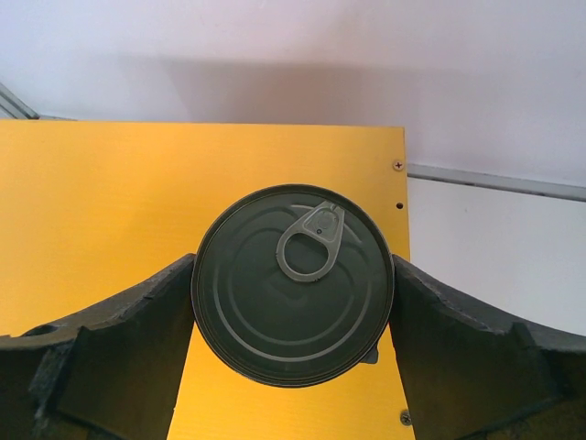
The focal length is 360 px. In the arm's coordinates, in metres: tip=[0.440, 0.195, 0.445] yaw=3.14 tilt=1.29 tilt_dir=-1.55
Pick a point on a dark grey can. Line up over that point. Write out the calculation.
Dark grey can: pixel (291, 284)
Where the gripper would land: (291, 260)
Error right in the picture: about 0.002 m
Error up in the picture: about -0.014 m
Picture right, in the arm's axes = (cos(yaw), sin(yaw)) = (cos(3.14), sin(3.14)) = (-1.000, 0.002)
Picture up, in the arm's axes = (-sin(yaw), cos(yaw)) = (-0.002, -1.000)
Move = error right * picture right + error up * picture up = 0.002 * (-1.000, 0.002) + (-0.014) * (-0.002, -1.000) = (-0.002, 0.014) m
New position = tip + move = (0.440, 0.195) + (-0.002, 0.014) = (0.438, 0.209) m
Length of the move = sqrt((-0.002)^2 + 0.014^2) = 0.014 m
Already lined up (within 0.02 m)? 0.014 < 0.02, so yes
